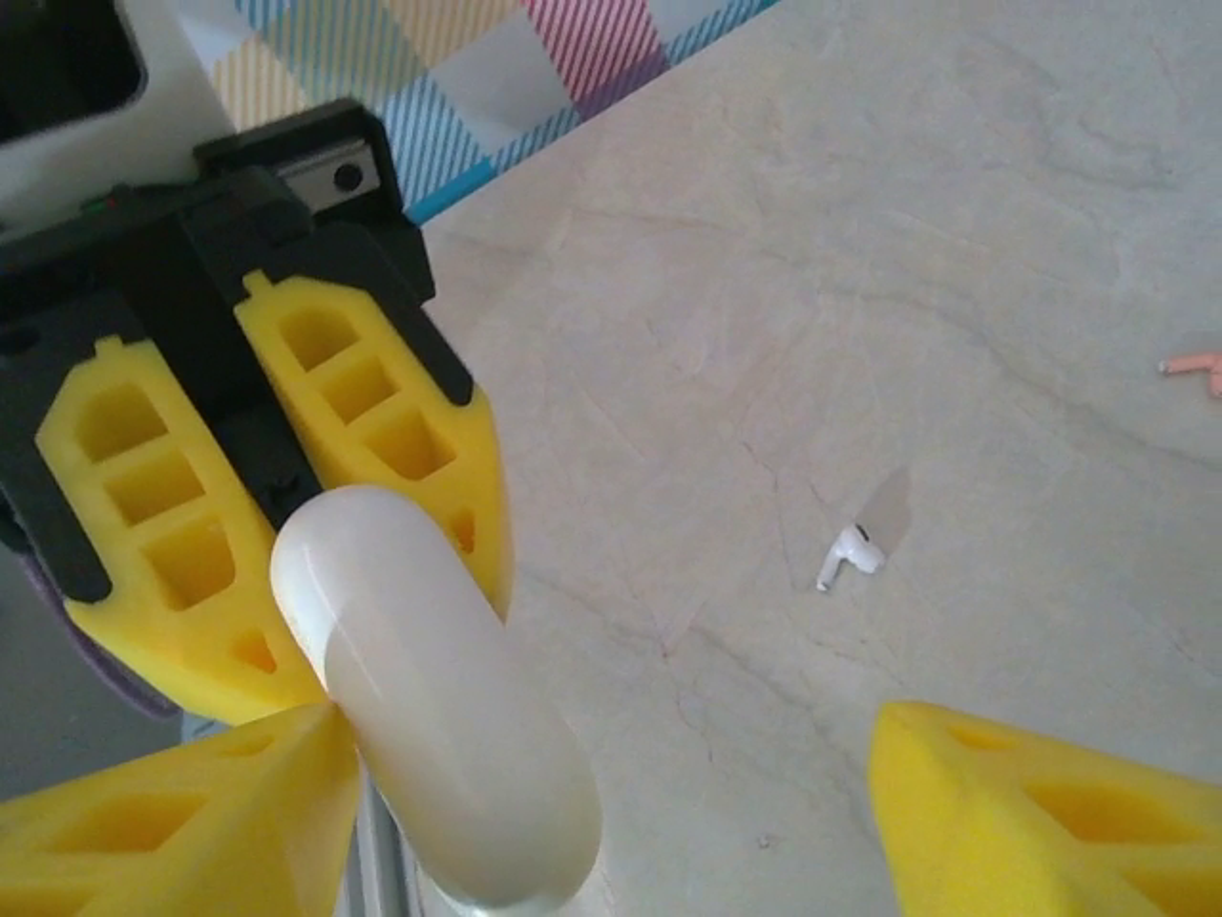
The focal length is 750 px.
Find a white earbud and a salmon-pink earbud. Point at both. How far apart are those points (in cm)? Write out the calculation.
White earbud: pixel (854, 556), depth ≈ 32.5 cm
Salmon-pink earbud: pixel (1194, 363), depth ≈ 31.0 cm
Gap across the image ≈ 16.0 cm
Depth gap = 32.5 − 31.0 = 1.5 cm
Distance = √(gap across the image² + depth gap²) = √(16.0² + 1.5²) = 16.1 cm
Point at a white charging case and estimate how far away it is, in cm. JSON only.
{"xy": [430, 707], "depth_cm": 8.4}
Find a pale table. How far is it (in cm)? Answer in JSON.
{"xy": [955, 230], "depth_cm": 39.7}
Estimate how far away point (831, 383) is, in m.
0.384
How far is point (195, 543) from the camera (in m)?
0.104
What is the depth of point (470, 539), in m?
0.112
